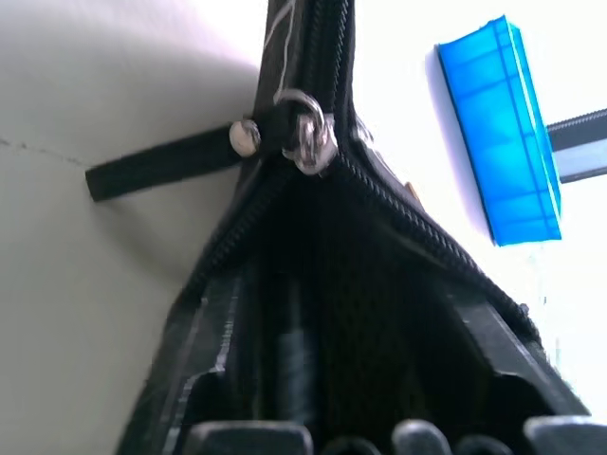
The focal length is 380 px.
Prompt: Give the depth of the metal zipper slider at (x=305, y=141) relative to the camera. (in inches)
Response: 2.6 inches.

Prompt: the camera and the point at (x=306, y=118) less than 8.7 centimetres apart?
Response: Yes.

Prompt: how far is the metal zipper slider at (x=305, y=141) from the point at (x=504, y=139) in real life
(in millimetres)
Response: 451 millimetres.

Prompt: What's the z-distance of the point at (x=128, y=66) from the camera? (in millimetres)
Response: 105 millimetres.

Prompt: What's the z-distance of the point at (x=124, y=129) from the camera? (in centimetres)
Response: 9.9 centimetres.

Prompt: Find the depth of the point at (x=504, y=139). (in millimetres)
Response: 437 millimetres.

